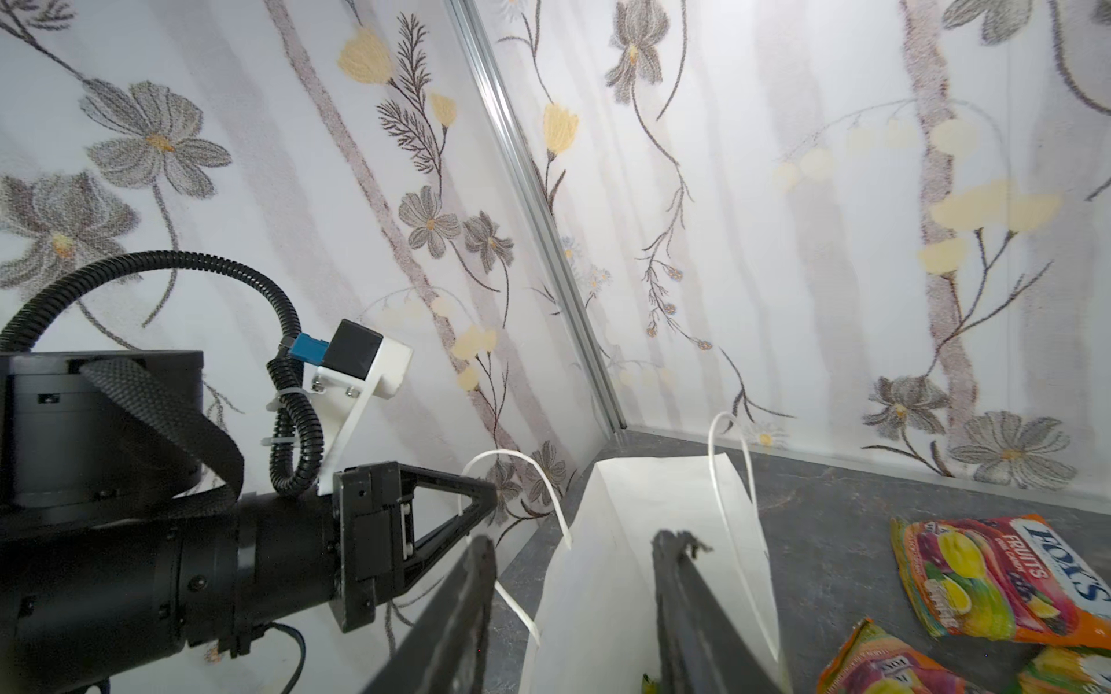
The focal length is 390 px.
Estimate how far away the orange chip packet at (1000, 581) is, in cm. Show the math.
True size ≈ 12.0 cm
Opposite edges: (998, 640), (1004, 517)
Size in the image = sqrt((1004 - 998)^2 + (640 - 517)^2) = 123 px
Depth = focal length * true size / size in the image = 390 * 12.0 / 123 = 38.0 cm
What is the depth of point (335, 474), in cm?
20.4
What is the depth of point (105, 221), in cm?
38.1
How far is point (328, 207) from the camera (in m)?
0.51
